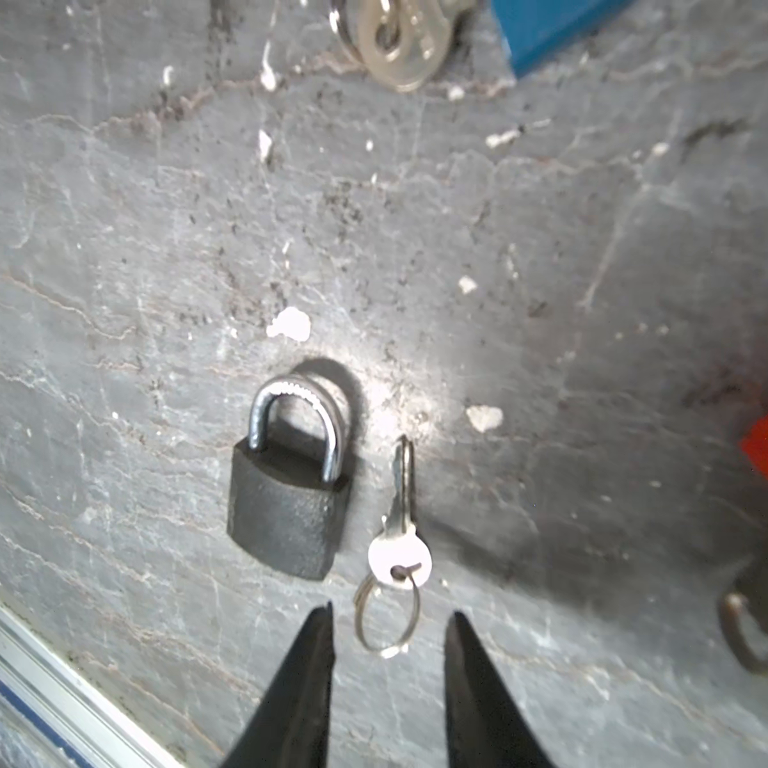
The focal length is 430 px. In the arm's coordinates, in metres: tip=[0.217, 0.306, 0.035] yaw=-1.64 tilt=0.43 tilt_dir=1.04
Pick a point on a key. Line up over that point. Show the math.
Key: at (399, 532)
Going straight down, the gripper lands at: (414, 565)
Error right in the picture ≈ -0.004 m
Error up in the picture ≈ 0.009 m
Picture right, in the arm's axes = (cos(yaw), sin(yaw)) = (cos(-1.64), sin(-1.64)) = (-0.069, -0.998)
Picture up, in the arm's axes = (-sin(yaw), cos(yaw)) = (0.998, -0.069)
Move = error right × picture right + error up × picture up = -0.004 × (-0.069, -0.998) + 0.009 × (0.998, -0.069) = (0.009, 0.003) m
Goal = tip + move = (0.217, 0.306) + (0.009, 0.003) = (0.226, 0.309) m
Distance to move = √(0.009² + 0.003²) = 0.009 m
Lined up before the move (within 0.02 m)? 0.009 < 0.02, so yes
